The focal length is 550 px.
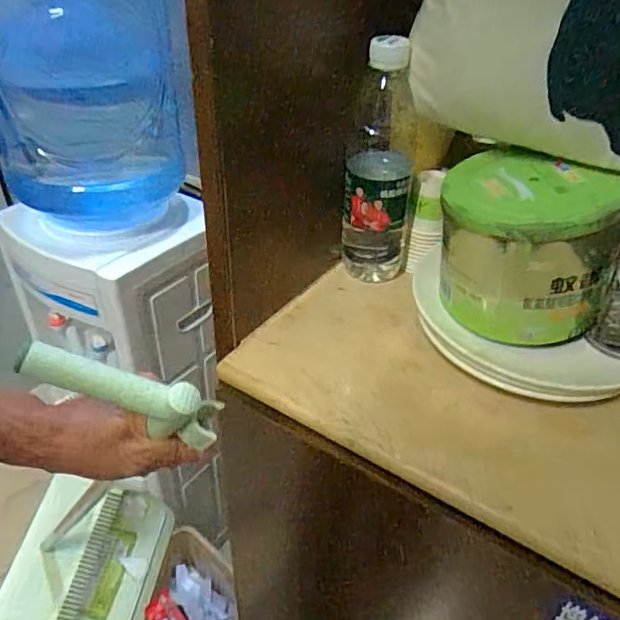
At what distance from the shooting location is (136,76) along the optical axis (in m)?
0.75

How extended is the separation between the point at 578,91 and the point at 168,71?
0.54 metres

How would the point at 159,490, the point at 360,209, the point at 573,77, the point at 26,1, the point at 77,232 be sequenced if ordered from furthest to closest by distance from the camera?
the point at 159,490 > the point at 77,232 > the point at 26,1 > the point at 360,209 > the point at 573,77

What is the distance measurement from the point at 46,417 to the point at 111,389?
2.43 inches

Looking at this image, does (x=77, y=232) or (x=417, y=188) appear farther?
(x=77, y=232)

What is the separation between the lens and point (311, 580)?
1088 mm

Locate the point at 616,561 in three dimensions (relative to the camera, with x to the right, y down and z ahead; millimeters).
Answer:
(188, 154, 337)

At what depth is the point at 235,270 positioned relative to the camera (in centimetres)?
57.0

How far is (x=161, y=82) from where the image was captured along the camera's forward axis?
746 mm

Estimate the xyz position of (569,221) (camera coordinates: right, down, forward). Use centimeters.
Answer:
(18.1, -6.2, 38.4)

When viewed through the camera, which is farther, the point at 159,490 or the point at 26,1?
the point at 159,490

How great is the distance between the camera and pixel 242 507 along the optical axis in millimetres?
1116

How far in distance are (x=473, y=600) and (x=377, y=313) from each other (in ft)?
2.45

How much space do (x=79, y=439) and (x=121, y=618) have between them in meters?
0.71

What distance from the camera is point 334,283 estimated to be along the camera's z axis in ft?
1.86

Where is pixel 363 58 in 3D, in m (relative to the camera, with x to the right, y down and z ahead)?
(0.043, -0.200, 0.436)

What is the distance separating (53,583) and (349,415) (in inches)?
27.39

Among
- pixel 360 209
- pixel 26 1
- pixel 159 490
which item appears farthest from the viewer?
pixel 159 490

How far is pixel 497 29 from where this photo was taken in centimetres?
38.1

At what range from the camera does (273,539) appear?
3.632 ft

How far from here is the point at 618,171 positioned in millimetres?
407

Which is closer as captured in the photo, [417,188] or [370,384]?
[370,384]

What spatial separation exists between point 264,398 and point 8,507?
1.23m
